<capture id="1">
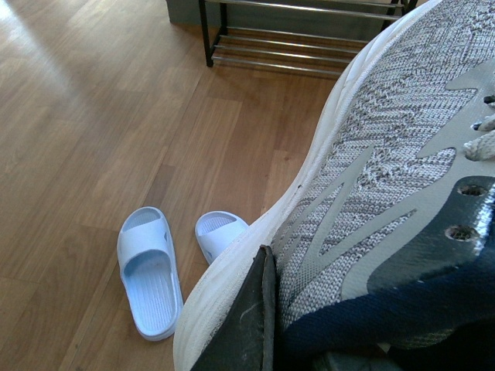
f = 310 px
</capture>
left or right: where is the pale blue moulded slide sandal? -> left
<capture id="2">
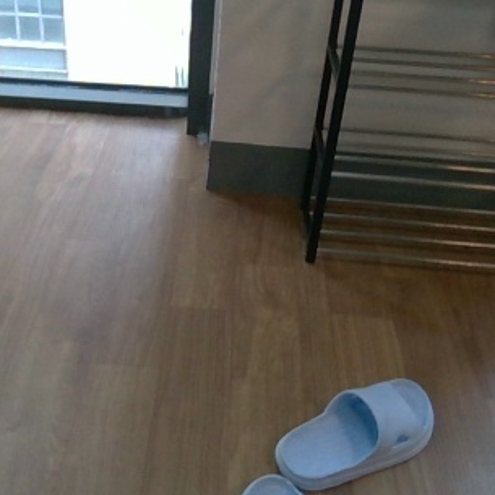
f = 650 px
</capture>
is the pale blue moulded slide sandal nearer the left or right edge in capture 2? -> right
